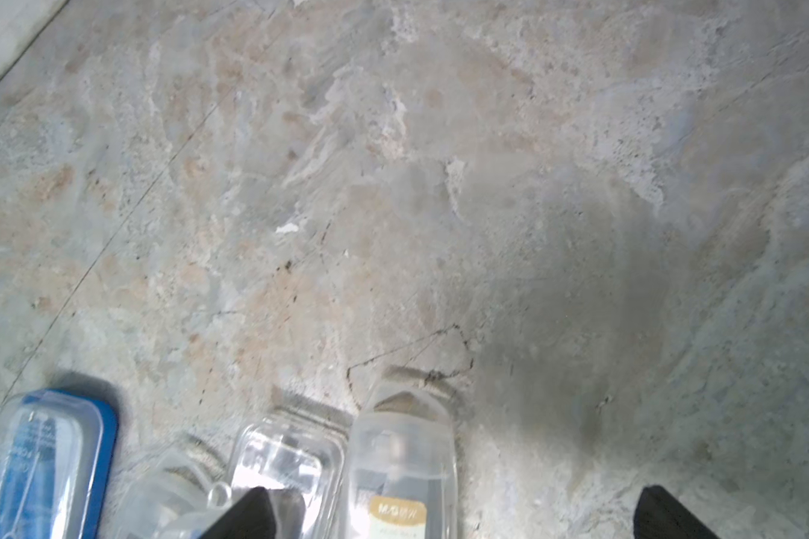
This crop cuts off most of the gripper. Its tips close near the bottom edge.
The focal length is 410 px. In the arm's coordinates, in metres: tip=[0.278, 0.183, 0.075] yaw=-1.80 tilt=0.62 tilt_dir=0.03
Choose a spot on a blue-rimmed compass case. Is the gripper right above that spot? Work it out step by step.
Blue-rimmed compass case: at (53, 436)
Where the gripper would land: (480, 437)
Offset right in the image ≈ -0.190 m
Offset up in the image ≈ -0.004 m
Image right, in the arm's axes = (cos(yaw), sin(yaw)) = (cos(-1.80), sin(-1.80)) = (-0.227, -0.974)
Image up, in the arm's axes = (-sin(yaw), cos(yaw)) = (0.974, -0.227)
Move = offset right * image right + offset up * image up = -0.190 * (-0.227, -0.974) + (-0.004) * (0.974, -0.227) = (0.039, 0.186) m
Goal = tip + move = (0.278, 0.183) + (0.039, 0.186) = (0.317, 0.369) m
Distance to move = sqrt(0.039^2 + 0.186^2) = 0.190 m
Lined up (within 0.02 m)? 0.190 >= 0.02, so no
